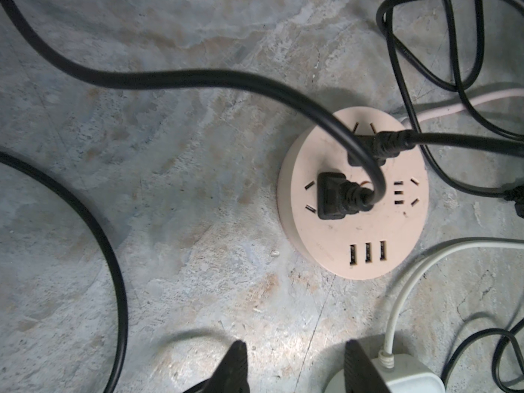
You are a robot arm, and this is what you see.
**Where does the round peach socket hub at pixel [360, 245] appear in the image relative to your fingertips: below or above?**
The round peach socket hub at pixel [360, 245] appears above the fingertips in the image.

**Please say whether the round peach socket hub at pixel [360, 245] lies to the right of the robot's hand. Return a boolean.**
True

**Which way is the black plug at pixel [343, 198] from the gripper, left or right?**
Looks like right.

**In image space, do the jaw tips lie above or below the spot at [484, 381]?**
In the shot, the jaw tips are above the spot at [484, 381].

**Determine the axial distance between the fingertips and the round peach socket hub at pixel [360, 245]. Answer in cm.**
7.6 cm forward.

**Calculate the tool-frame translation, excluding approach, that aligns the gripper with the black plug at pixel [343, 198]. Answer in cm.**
Move 2.6 cm right and 3.1 cm up.

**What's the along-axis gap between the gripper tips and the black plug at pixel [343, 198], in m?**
About 0.059 m, forward only.

